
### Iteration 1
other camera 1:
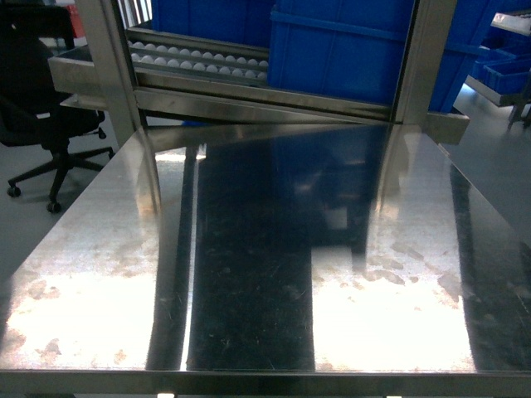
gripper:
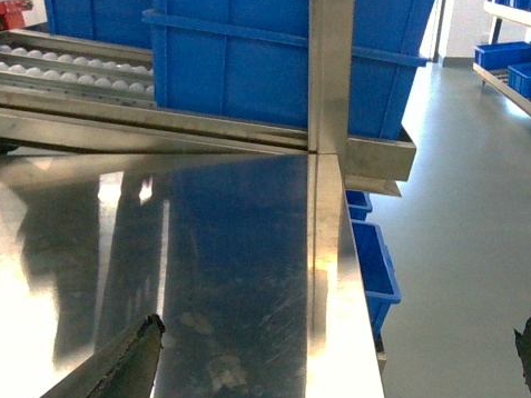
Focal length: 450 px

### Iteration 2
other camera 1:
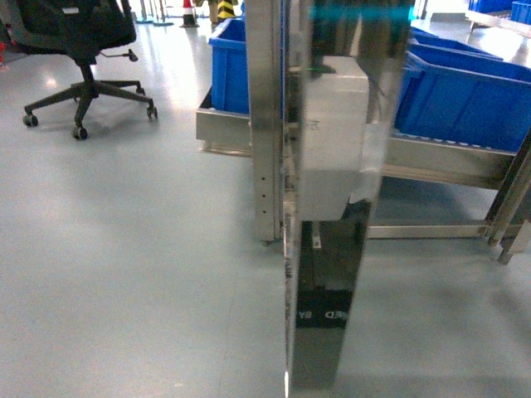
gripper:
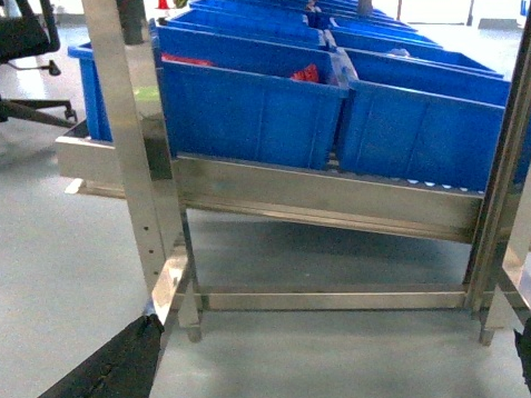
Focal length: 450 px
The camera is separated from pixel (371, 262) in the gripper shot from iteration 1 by 1.27 meters.
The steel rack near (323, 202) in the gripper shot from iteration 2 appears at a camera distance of 0.85 meters.
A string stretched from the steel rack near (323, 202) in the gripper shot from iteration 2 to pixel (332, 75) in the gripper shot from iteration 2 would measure 0.28 meters.
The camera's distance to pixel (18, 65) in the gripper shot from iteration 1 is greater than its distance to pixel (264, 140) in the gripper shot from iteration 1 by 0.23 meters.
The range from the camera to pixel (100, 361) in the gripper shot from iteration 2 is 0.08 meters.
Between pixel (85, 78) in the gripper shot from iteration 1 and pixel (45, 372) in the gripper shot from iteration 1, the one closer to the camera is pixel (45, 372) in the gripper shot from iteration 1.
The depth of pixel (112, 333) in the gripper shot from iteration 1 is 0.39 meters.
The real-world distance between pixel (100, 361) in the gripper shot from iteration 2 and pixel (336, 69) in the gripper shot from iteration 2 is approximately 0.90 meters.
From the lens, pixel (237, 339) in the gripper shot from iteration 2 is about 0.89 meters away.
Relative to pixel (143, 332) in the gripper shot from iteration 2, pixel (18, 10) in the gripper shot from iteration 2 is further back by 1.61 meters.
